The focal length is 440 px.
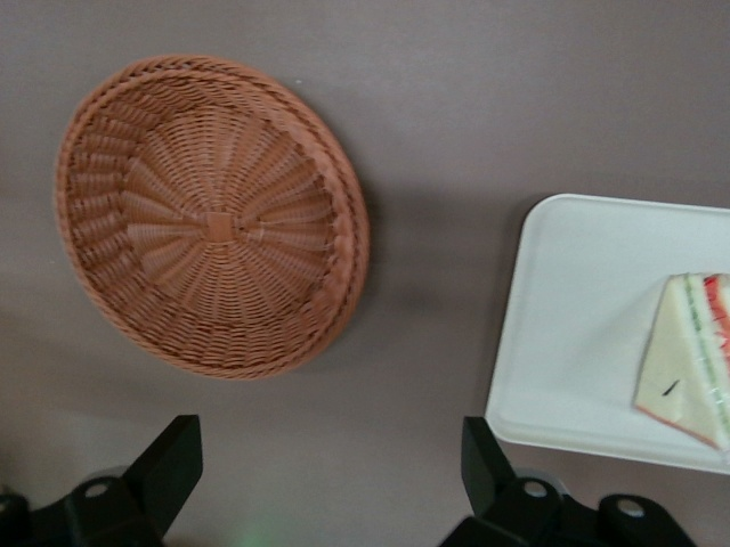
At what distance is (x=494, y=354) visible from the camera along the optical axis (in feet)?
1.49

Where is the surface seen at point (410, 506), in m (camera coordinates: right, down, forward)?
(0.051, 0.277, 0.537)

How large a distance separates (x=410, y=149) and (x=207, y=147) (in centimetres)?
18.5

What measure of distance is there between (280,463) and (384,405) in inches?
6.34

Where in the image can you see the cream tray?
[570,318]

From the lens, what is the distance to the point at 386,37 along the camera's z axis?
0.37 m

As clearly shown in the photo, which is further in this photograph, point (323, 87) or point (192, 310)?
point (192, 310)

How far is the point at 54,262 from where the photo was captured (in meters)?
0.49

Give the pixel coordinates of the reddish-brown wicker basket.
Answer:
[211,217]

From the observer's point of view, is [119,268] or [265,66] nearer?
[265,66]

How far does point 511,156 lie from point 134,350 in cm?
46.1

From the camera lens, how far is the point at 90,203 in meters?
0.42

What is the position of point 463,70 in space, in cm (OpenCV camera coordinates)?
(8.0, -17.5, 36.8)

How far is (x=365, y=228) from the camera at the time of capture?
0.37 metres

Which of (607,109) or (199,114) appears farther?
(199,114)

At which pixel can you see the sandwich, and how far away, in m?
(691,360), 0.371 m

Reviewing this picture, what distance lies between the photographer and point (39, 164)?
1.478 feet

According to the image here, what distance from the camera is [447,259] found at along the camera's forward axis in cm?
42.4

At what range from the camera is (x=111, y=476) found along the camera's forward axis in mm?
108

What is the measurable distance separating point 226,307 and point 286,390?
12.0 cm
